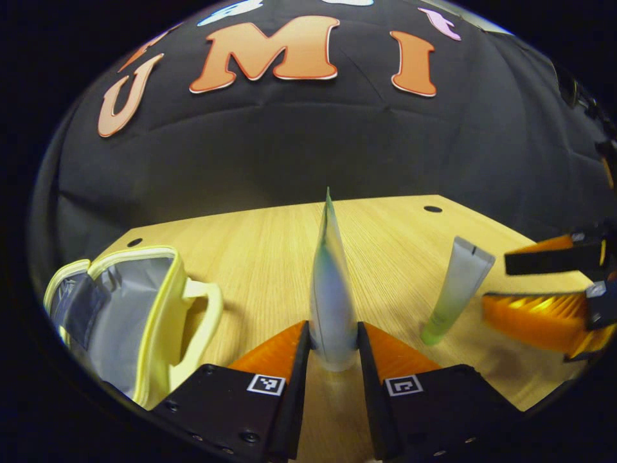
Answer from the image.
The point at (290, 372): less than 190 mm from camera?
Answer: Yes.
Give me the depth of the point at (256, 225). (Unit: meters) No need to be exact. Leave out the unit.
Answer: 0.51
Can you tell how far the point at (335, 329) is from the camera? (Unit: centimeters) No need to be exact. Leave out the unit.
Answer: 11
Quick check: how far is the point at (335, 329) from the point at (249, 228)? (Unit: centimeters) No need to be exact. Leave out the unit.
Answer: 42
